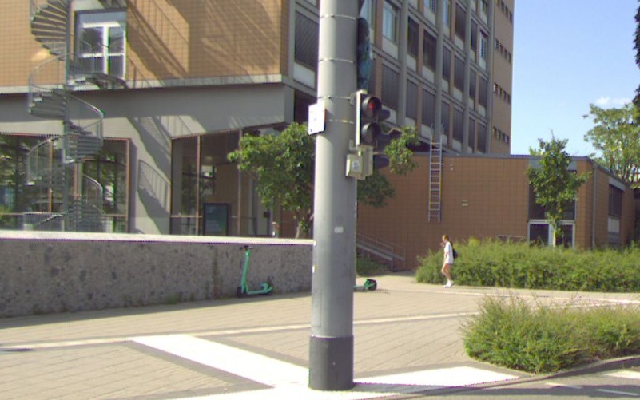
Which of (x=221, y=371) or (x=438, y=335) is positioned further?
(x=438, y=335)

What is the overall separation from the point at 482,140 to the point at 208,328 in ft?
176

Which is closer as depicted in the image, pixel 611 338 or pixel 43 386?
pixel 43 386

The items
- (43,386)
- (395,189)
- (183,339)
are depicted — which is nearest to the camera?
(43,386)

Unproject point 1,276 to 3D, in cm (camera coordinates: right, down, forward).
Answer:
(-511, 123, 1388)

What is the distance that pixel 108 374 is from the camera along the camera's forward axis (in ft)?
30.3

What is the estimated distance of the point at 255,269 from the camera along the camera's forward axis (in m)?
19.2

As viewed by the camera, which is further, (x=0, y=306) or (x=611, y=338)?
(x=0, y=306)

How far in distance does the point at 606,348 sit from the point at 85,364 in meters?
6.97

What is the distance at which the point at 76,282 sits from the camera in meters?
15.1

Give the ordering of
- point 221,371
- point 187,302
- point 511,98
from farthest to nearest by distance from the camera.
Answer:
point 511,98 → point 187,302 → point 221,371

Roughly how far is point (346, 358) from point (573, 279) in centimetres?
1641

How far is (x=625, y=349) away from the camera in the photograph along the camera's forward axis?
1097 cm

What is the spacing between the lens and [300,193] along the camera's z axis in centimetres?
3176

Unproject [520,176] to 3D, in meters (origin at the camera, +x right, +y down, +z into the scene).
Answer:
(8.62, -1.02, 33.36)

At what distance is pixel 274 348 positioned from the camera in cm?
1109

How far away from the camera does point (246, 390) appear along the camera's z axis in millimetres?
8497

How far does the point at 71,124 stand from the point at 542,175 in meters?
20.1

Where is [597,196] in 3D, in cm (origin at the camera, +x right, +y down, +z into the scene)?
(1239, -20, 3418)

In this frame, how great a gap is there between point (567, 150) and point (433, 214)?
8.22 meters

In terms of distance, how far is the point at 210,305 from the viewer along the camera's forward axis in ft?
53.6

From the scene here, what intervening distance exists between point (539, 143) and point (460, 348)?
17.4 metres

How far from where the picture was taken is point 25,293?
561 inches
